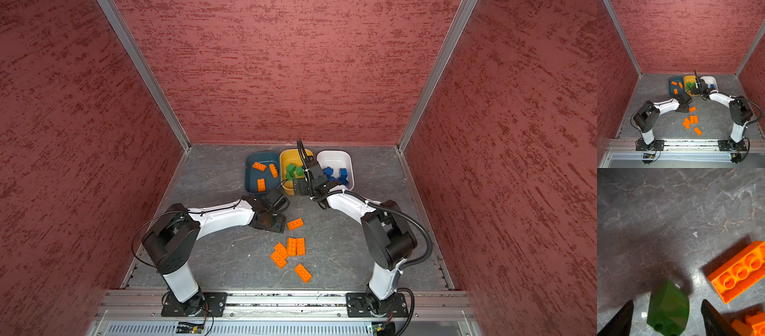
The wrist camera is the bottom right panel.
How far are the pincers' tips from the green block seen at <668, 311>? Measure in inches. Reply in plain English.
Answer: approx 0.5 inches
